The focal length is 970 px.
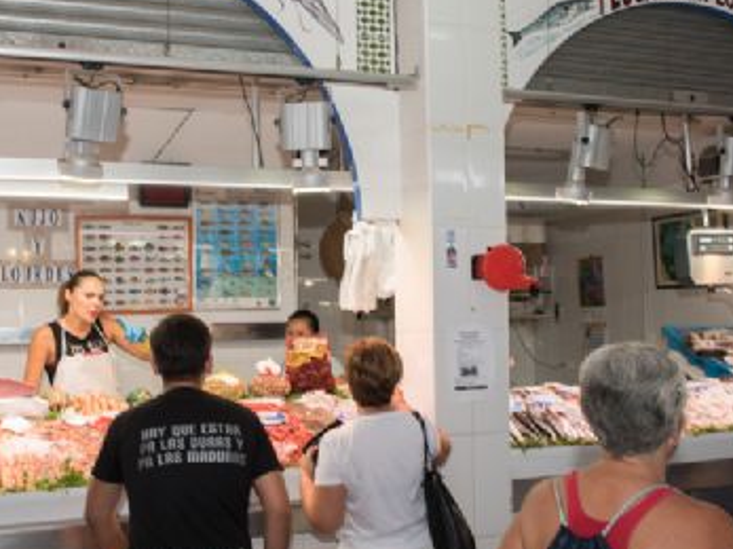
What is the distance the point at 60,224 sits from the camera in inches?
291

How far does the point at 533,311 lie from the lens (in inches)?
422

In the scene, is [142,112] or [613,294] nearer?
[142,112]

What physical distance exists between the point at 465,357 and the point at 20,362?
407cm

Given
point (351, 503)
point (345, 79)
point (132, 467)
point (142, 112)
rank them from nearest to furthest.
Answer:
point (132, 467) < point (351, 503) < point (345, 79) < point (142, 112)

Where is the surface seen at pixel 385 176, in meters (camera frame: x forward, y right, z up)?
(4.73, 0.09, 0.48)

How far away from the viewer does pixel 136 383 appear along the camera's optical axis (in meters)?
7.75

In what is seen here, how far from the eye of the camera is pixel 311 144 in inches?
178

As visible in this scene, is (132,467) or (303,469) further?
(303,469)

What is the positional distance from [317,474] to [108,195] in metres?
2.26

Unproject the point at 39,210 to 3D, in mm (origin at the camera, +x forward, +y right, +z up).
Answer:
(7284, -2490, 490)

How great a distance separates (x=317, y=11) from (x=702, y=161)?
4.76 m

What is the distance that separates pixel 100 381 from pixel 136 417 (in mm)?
3077

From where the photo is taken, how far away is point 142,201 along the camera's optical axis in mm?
7611

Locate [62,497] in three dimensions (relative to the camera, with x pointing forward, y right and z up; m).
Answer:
(3.85, -1.23, -0.90)

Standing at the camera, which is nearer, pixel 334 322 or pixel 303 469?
pixel 303 469

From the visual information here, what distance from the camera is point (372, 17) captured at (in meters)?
4.73

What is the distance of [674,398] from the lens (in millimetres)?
2282

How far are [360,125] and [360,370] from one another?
148 centimetres

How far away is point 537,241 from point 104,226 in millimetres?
4804

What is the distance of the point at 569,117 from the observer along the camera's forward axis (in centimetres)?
724

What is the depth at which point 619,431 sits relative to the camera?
2273 mm

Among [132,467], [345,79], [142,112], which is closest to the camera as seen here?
[132,467]
